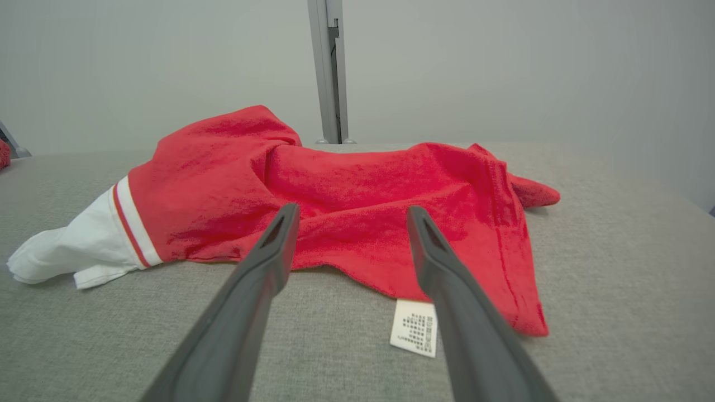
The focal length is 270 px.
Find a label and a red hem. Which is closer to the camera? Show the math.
Label: pixel (414, 328), depth ~ 15.8 cm
Red hem: pixel (515, 249), depth ~ 19.7 cm
Depths: 15.8 < 19.7
Closer: label
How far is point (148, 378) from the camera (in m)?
0.139
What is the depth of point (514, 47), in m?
0.540
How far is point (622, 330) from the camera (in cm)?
15.1
